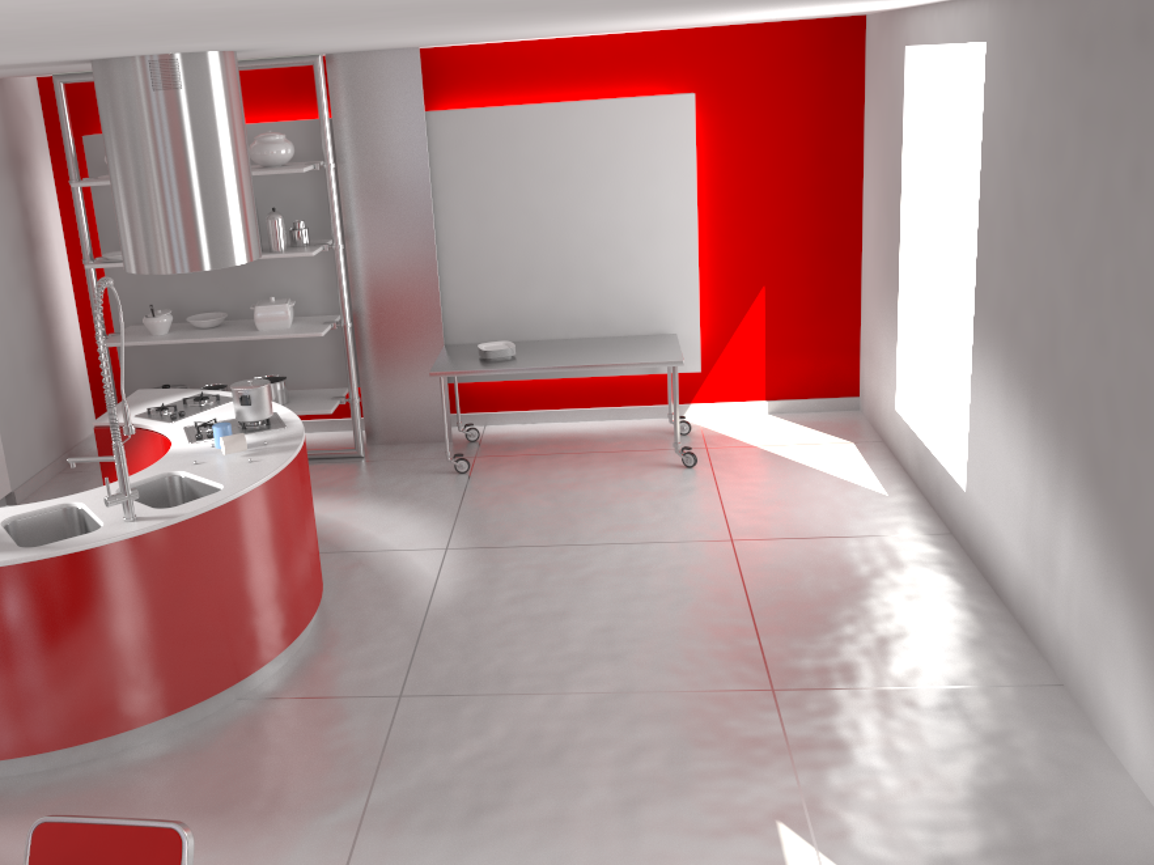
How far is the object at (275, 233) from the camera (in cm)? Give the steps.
Edges: (273, 207), (280, 253)
Real size ≈ 28.9 cm
Size in the image = √((280 − 273)² + (253 − 207)²) = 47 px
Focal length ≈ 1160 px
Depth = focal length × real size / size in the image = 1160 × 28.9 / 47 = 713.3 cm
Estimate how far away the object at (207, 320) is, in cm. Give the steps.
Edges: (186, 321), (227, 317)
Real size ≈ 27.1 cm
Size in the image = √((227 − 186)² + (321 − 317)²) = 41 px
Depth = focal length × real size / size in the image = 1160 × 27.1 / 41 = 766.7 cm
